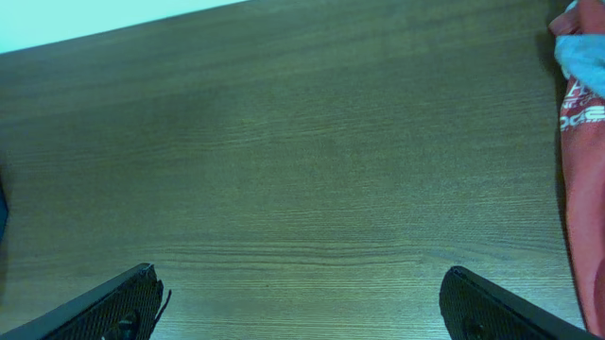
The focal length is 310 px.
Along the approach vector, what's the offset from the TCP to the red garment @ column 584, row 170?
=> 23.5 cm
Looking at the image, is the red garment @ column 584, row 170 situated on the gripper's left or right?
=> right
